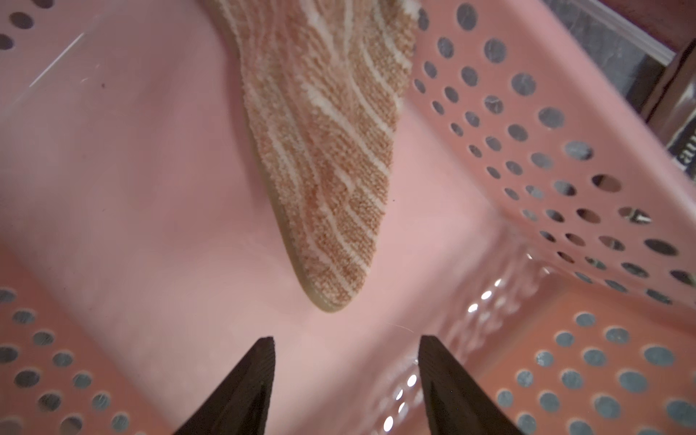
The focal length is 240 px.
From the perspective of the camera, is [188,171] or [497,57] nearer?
[497,57]

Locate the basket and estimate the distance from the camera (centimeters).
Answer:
(527, 150), 10.2 centimeters

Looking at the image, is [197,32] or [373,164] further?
[197,32]

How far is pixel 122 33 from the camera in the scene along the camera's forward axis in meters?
0.15

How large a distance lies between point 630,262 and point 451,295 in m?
0.08

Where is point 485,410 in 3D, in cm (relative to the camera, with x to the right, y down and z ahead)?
(3.8, 4.8, 6.4)

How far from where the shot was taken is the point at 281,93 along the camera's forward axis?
10.6 centimetres

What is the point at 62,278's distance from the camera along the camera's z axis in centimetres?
15.2

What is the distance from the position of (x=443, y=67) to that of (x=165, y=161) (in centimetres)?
16.2

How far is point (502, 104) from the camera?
0.10 meters

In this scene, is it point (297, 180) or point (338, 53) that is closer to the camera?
point (338, 53)

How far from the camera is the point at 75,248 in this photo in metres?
0.15

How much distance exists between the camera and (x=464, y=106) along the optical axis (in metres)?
0.11

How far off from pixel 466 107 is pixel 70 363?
0.25m

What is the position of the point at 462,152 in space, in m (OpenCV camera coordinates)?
(0.068, -0.034, 0.141)

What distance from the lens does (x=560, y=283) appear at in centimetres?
15.0

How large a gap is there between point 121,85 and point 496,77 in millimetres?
202

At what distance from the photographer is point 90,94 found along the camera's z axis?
0.484ft
